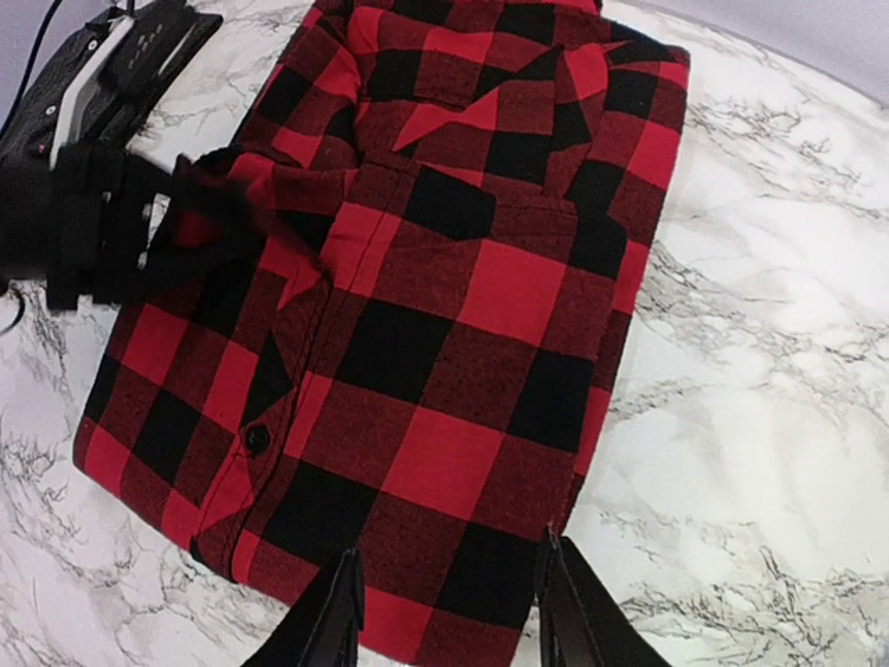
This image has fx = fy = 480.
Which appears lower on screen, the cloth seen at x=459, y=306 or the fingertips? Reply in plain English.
The fingertips are lower in the frame.
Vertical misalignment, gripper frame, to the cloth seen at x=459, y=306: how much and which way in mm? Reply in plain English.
For the arm to point straight at the cloth seen at x=459, y=306, its up/down shift in the gripper's own frame is 5 millimeters up.
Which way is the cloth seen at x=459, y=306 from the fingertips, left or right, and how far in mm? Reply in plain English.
In the left-right direction, the cloth seen at x=459, y=306 is displaced from the claw by 11 millimeters right.
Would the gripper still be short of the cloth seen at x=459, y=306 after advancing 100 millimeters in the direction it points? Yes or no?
yes
